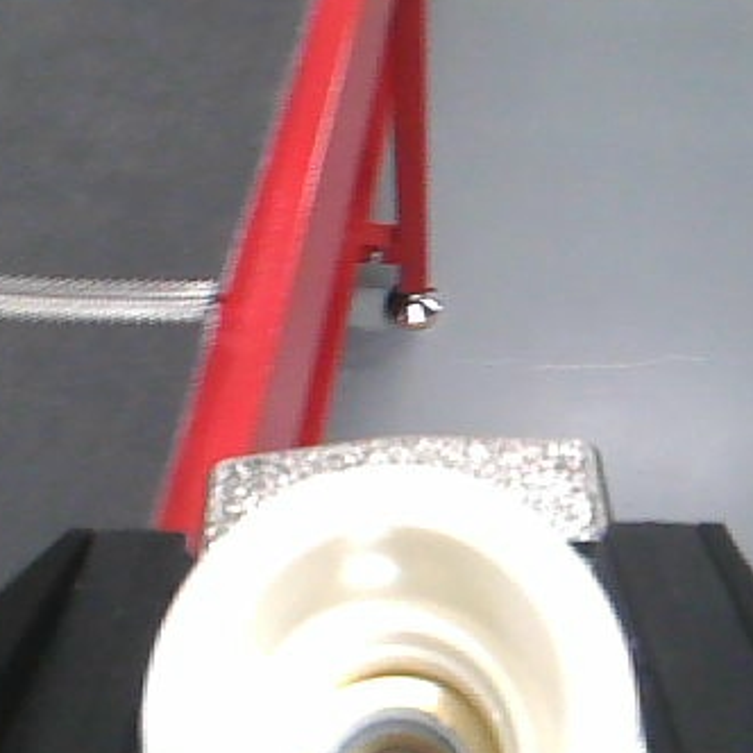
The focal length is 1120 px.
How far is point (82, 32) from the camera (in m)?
0.723
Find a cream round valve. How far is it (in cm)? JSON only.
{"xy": [359, 656], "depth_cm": 10.5}
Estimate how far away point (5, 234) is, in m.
0.604
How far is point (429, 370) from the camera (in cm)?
160.9
